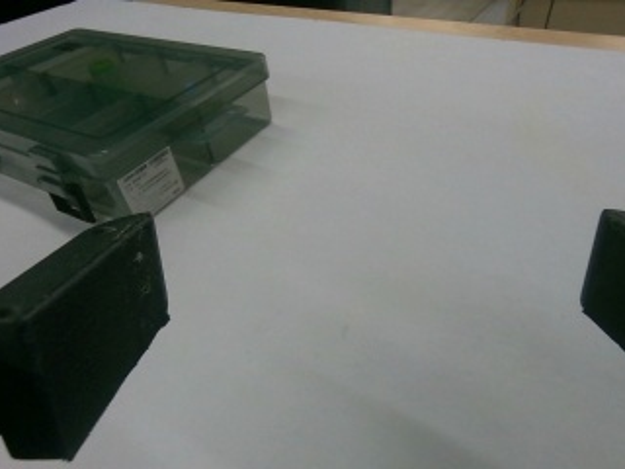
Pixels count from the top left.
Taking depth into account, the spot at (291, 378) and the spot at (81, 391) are 9.9 centimeters apart.
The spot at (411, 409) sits 14.1 centimeters from the camera.
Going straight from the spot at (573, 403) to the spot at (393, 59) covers 31.2 centimeters.
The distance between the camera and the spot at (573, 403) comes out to 13.4 centimeters.
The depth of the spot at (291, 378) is 15.7 centimeters.
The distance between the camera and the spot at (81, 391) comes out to 6.6 centimeters.
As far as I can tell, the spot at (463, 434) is 13.2 centimeters from the camera.
